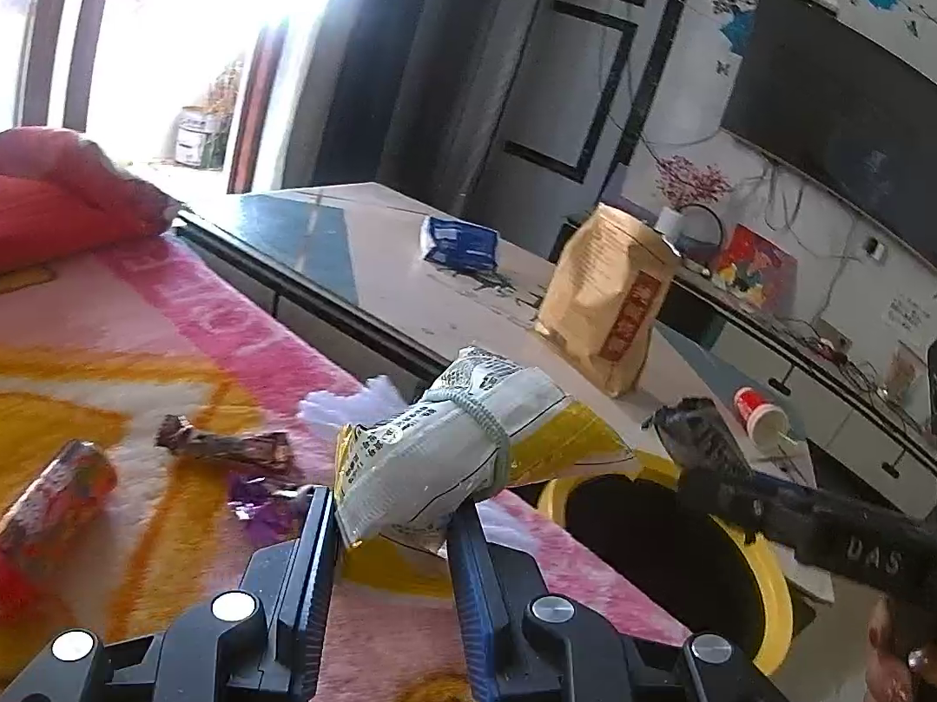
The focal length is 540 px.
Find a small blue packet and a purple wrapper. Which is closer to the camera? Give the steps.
Small blue packet: pixel (460, 241), depth: about 104.3 cm
Purple wrapper: pixel (258, 497), depth: about 25.0 cm
Comparison: 25.0 < 104.3
Closer to the camera: purple wrapper
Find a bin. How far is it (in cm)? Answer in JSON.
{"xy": [775, 587], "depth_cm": 37.6}
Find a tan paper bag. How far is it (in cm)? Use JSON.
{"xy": [615, 309], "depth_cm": 72.4}
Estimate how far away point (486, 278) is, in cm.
103.9
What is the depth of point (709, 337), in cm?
169.6
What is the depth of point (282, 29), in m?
1.580
